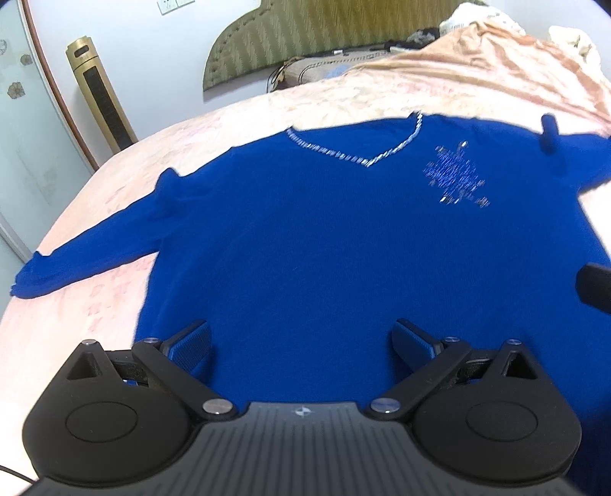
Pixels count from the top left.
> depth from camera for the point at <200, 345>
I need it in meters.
0.123 meters.
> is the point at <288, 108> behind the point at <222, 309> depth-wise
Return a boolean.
True
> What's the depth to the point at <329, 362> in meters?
0.152 meters.
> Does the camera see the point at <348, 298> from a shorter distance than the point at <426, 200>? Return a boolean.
True
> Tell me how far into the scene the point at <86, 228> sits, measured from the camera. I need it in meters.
0.375 meters.
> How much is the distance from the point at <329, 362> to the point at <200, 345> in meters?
0.072 meters.
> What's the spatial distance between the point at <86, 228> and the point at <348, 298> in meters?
0.443 meters.
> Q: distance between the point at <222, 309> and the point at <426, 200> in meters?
0.192 meters.
